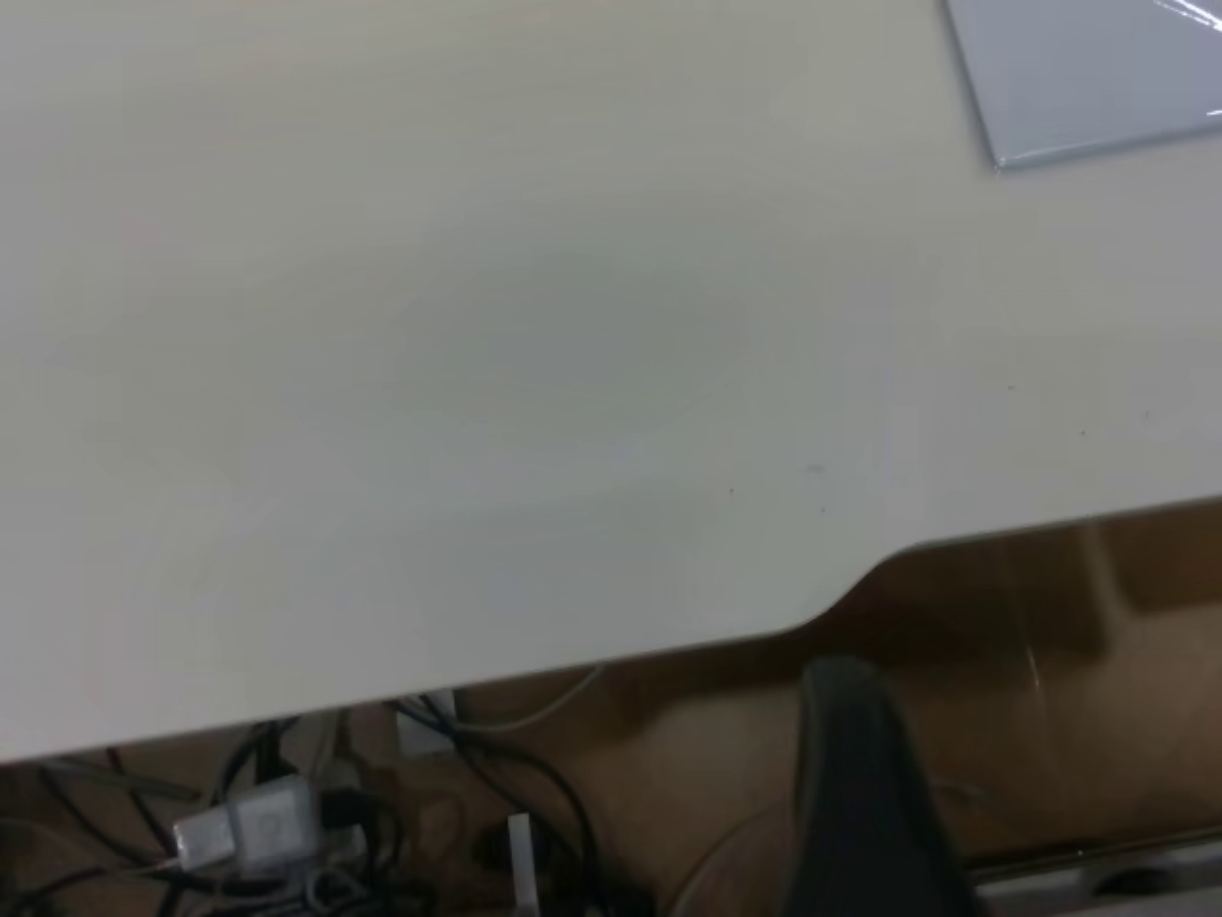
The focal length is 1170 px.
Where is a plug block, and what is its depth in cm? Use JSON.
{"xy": [270, 824], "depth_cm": 112.9}
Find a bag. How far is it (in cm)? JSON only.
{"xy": [1089, 79], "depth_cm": 49.4}
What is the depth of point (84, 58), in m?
0.504
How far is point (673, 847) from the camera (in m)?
1.191
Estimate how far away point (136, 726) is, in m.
0.434
